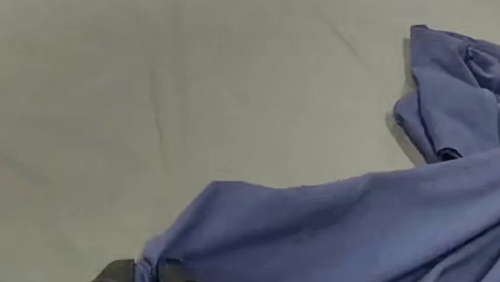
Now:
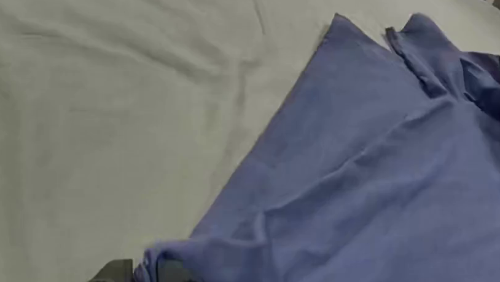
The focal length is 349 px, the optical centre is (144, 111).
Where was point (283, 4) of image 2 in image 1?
[194, 78]
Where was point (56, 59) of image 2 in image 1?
out of view
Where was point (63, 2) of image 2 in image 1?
out of view
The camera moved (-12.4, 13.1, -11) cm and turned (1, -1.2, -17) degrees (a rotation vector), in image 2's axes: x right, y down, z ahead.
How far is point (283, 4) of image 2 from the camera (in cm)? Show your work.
Same point in image 1: (194, 78)
Lens distortion: too large to triangulate
Depth: about 41.9 cm
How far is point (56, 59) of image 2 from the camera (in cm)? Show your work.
Same point in image 1: out of view, so can't triangulate
Depth: about 28.7 cm
